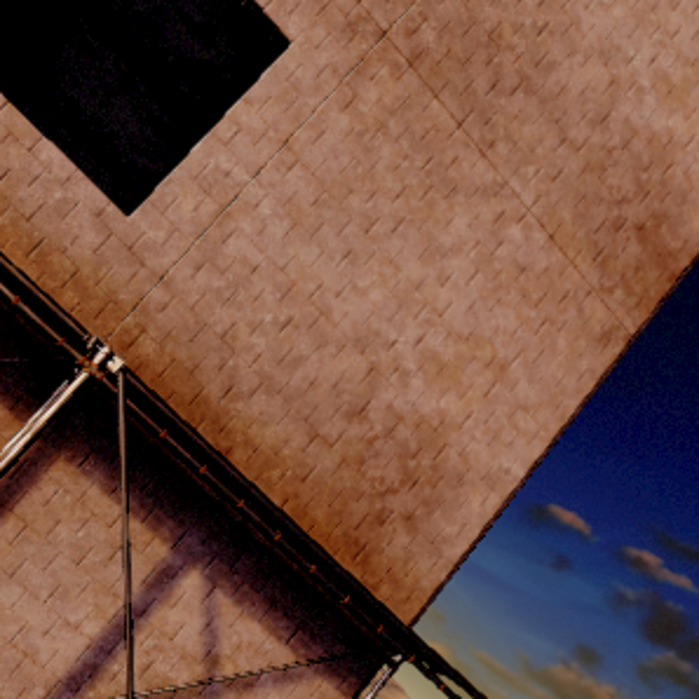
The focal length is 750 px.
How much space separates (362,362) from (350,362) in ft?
0.40

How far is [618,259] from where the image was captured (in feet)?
28.3

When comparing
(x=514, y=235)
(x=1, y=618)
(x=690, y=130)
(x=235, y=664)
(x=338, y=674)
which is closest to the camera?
(x=1, y=618)

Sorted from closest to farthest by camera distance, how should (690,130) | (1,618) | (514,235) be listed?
(1,618) < (514,235) < (690,130)

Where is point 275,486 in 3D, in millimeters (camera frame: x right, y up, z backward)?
(-701, -1288, -6780)

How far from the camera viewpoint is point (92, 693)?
5894mm

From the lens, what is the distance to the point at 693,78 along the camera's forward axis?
9.17 m

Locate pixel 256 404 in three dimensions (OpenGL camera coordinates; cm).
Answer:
(-87, -53, -677)

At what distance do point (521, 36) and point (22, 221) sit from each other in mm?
5195

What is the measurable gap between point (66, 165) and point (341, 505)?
3.84 m

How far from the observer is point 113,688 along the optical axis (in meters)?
5.98

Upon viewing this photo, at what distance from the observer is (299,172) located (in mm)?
7118

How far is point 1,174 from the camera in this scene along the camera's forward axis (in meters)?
5.99

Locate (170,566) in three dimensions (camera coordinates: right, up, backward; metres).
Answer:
(-1.60, -1.93, -6.29)

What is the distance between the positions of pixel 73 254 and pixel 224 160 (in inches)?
62.0

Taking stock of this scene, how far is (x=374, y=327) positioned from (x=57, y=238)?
2975mm

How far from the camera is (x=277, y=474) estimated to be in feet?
22.3

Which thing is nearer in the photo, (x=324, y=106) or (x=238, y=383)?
(x=238, y=383)

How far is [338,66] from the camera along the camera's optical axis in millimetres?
7365

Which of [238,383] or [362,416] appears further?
[362,416]

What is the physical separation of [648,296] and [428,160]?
9.61ft

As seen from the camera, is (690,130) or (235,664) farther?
(690,130)

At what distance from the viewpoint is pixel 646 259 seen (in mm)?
8777
